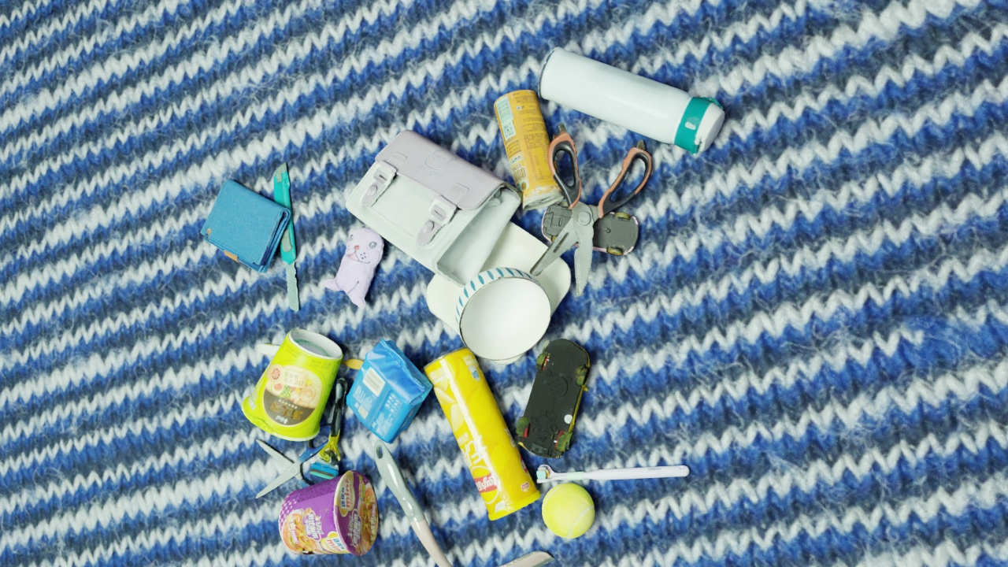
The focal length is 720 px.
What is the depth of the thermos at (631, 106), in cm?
88.8
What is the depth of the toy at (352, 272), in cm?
101.5
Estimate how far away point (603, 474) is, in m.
0.890
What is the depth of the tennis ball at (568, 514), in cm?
89.1
